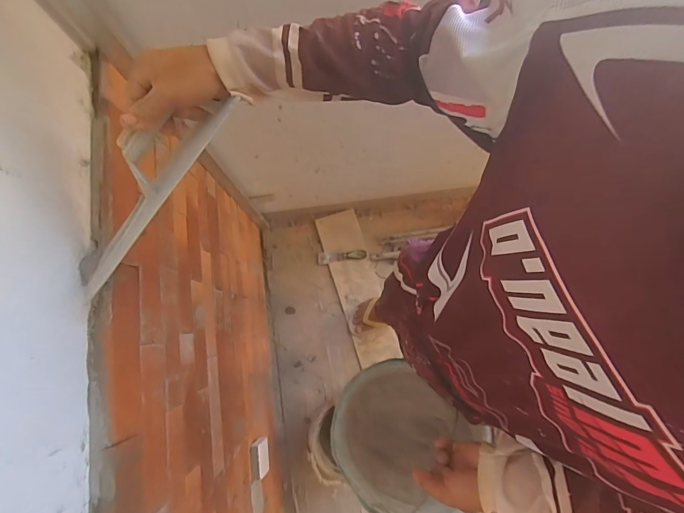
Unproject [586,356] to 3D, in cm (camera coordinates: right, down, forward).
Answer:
(15.1, 6.2, 23.6)

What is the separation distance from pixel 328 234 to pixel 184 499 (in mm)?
997

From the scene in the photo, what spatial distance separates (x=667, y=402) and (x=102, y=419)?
561 mm

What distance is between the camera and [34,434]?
1.292ft

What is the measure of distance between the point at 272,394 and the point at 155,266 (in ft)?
2.916

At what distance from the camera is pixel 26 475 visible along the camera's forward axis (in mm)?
379

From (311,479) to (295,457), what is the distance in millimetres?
96

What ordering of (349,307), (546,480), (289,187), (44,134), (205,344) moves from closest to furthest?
(546,480) < (44,134) < (205,344) < (289,187) < (349,307)

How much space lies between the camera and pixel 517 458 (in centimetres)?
44.2

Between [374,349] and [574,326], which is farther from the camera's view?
[374,349]

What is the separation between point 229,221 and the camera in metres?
1.105

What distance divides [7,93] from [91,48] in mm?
180

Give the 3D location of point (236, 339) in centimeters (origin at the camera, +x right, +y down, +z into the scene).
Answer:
(-29.6, 23.1, 106.1)

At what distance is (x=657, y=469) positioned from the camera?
0.220 m

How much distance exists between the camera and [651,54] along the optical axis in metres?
0.190

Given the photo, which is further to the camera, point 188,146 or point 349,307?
point 349,307

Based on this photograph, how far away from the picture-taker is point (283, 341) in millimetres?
1392

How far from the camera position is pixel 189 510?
0.642 m

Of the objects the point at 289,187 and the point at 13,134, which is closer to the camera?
the point at 13,134

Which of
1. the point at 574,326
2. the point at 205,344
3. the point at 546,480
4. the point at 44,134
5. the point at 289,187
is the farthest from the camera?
the point at 289,187

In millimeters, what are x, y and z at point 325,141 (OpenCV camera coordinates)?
(-42, -287, 948)

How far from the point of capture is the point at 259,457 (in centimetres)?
104.1

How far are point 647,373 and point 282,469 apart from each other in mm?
1342
